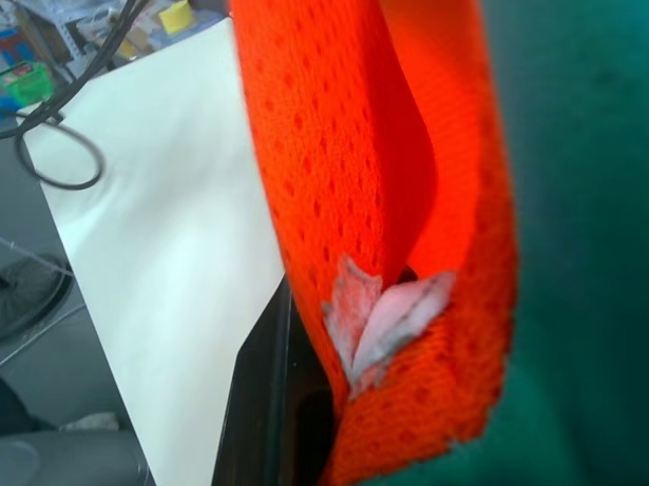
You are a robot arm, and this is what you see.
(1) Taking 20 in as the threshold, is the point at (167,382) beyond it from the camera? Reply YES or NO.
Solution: NO
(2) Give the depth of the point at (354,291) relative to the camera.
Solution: 2.5 in
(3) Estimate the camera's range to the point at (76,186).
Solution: 16.7 in
